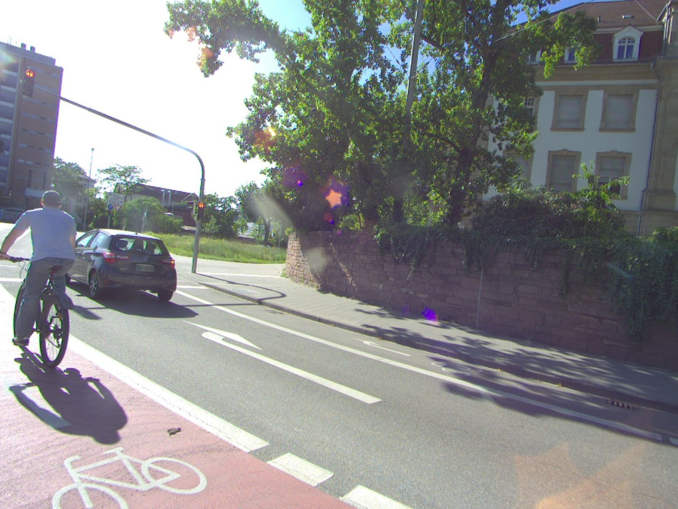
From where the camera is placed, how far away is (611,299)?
8.68 meters

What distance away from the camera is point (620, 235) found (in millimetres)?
9327

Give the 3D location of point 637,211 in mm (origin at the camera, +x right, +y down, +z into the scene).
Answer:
(19445, -2722, 26213)

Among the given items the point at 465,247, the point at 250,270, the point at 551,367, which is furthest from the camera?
the point at 250,270

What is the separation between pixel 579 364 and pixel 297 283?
1293 centimetres

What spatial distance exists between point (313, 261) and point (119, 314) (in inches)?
424

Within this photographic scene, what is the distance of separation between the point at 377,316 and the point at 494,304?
10.4 ft

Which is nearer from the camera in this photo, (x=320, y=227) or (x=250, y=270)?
(x=320, y=227)

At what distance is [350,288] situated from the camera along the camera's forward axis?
15423mm

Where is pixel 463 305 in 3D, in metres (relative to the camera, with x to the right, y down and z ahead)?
(3.45, 1.35, 11.32)

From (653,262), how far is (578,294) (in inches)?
62.2

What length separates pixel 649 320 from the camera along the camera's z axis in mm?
8336

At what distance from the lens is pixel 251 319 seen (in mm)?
9559

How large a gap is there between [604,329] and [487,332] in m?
2.64

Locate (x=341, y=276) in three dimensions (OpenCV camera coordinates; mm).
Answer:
(112, 826, 15973)

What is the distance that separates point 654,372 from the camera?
7.85 metres

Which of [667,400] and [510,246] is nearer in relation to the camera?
[667,400]

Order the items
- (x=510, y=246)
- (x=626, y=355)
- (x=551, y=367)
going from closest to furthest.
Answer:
(x=551, y=367)
(x=626, y=355)
(x=510, y=246)

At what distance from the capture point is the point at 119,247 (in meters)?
9.49

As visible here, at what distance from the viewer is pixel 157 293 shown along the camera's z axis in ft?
33.7

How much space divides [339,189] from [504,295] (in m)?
8.04

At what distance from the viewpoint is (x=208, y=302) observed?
11.4m

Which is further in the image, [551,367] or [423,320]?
[423,320]
